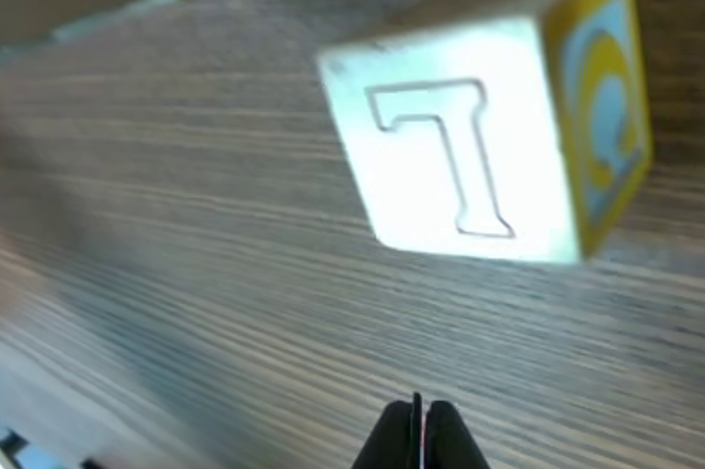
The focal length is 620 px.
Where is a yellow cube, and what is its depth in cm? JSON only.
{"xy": [489, 92], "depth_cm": 6.4}
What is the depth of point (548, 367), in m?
0.127
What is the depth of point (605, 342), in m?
0.115
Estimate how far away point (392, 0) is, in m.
0.101
